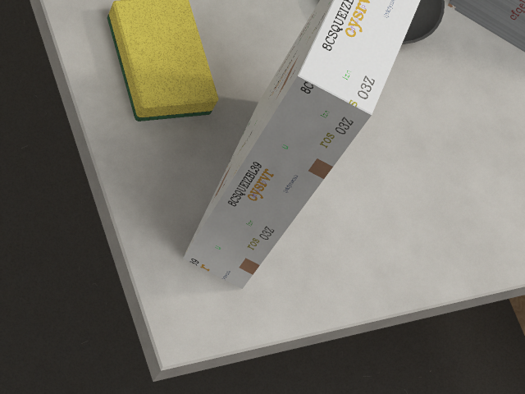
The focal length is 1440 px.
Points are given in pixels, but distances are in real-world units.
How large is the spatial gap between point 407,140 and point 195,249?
26.5 cm

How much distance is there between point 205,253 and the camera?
120.9 centimetres

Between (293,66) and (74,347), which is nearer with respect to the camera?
(293,66)

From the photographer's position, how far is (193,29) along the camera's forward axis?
4.300 feet

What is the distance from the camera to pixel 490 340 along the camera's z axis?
2413 mm

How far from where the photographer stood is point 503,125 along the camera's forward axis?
140.8cm

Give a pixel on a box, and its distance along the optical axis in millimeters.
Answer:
[299,130], 1028 millimeters

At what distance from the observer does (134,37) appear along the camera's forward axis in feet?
4.221

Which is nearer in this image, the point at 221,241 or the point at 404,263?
the point at 221,241

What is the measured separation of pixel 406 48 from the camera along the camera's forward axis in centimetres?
141.4

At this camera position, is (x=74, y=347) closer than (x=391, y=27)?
No

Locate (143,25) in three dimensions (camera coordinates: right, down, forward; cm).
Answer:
(-10.7, -15.5, 129.6)

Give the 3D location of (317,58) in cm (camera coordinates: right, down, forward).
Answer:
(3.8, -9.5, 99.1)

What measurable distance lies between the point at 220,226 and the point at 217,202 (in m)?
0.031

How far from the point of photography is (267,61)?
4.443 feet

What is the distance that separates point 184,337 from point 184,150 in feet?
0.587

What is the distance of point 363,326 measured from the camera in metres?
1.266

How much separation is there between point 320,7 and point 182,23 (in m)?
0.217
